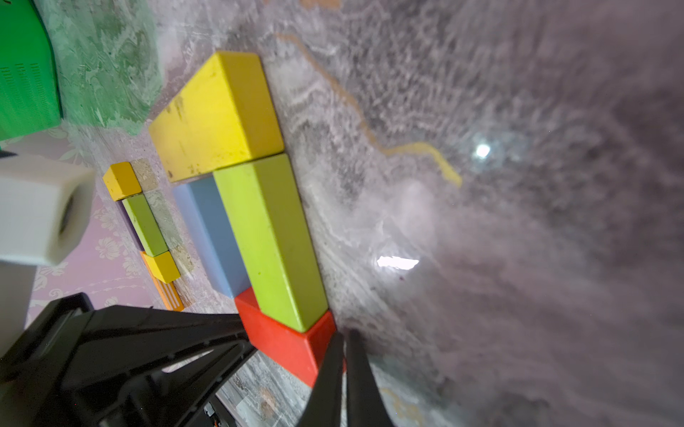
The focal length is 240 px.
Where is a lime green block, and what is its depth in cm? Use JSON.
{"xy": [257, 187], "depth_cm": 7.5}
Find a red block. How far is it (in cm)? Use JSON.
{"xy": [295, 349], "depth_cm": 9.7}
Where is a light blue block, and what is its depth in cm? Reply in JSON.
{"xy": [198, 199], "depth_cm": 11.7}
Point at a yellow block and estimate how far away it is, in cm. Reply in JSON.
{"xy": [214, 129], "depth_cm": 8.0}
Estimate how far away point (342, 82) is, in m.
0.06
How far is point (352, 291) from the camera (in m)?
0.09
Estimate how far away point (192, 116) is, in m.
0.09
